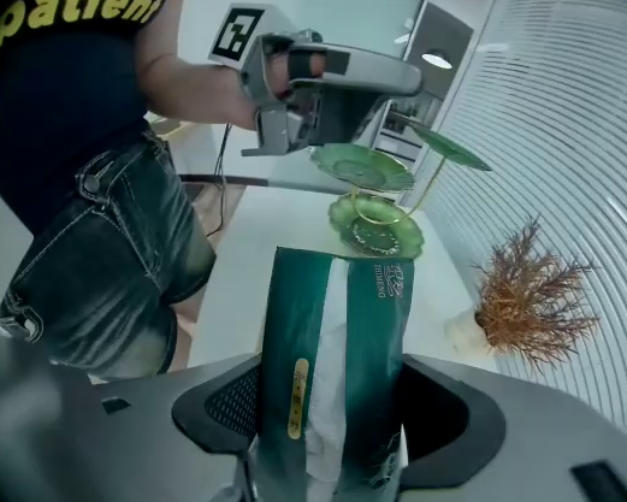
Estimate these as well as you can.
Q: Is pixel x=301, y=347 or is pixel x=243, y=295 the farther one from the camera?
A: pixel x=243, y=295
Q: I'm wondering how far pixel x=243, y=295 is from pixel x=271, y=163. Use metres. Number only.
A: 1.578
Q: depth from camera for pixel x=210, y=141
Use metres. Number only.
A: 1.465
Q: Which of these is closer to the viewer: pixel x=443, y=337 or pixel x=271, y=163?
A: pixel x=443, y=337
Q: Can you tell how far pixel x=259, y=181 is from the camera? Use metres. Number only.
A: 1.712
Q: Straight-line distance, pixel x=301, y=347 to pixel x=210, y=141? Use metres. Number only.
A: 1.989
